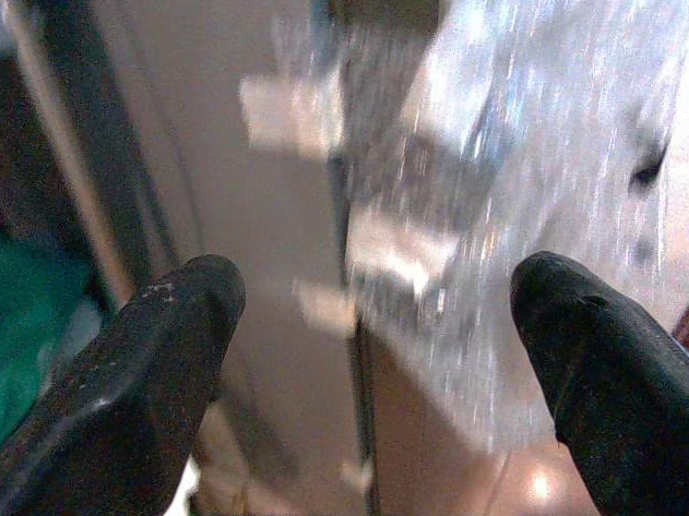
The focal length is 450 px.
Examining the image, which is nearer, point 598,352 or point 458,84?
point 598,352

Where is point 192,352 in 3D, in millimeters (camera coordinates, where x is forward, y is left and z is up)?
(73, 25, -16)

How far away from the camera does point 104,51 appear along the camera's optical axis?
31.0 cm

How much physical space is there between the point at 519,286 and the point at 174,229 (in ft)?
1.192

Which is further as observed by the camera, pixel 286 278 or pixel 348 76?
pixel 286 278

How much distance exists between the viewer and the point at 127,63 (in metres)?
0.305

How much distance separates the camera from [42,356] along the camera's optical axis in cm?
40.8

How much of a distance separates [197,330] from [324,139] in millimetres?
182

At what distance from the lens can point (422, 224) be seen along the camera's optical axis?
0.745ft

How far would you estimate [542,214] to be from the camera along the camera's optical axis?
0.220 m

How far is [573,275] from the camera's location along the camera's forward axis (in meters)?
0.085

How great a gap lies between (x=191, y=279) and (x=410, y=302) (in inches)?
7.06

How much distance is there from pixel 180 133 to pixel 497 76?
225 mm

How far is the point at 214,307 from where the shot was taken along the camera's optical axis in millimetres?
83

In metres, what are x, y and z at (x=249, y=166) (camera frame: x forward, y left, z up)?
(0.291, 0.062, 0.060)

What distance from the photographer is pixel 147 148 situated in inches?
13.86

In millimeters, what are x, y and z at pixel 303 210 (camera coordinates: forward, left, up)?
(285, 27, 31)

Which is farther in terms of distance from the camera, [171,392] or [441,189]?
[441,189]

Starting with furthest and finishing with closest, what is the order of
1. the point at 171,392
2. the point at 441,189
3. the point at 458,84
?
the point at 441,189
the point at 458,84
the point at 171,392

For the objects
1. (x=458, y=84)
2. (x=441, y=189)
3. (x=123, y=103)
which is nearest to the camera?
(x=458, y=84)

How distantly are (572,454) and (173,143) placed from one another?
326 mm

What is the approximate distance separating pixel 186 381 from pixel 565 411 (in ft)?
0.212

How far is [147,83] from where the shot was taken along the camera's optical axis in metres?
0.305
